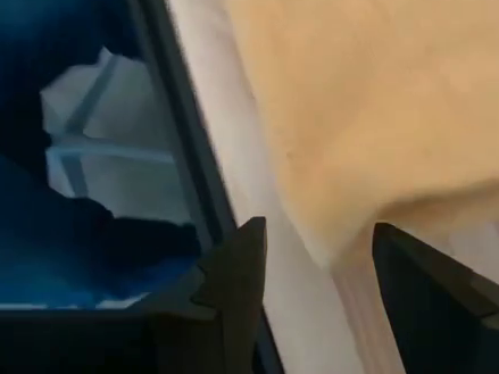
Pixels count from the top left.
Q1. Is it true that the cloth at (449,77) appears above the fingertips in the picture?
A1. yes

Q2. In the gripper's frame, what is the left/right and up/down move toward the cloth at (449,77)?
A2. right 5.0 centimeters, then up 4.0 centimeters

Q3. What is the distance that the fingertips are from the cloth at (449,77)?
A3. 7.9 centimeters

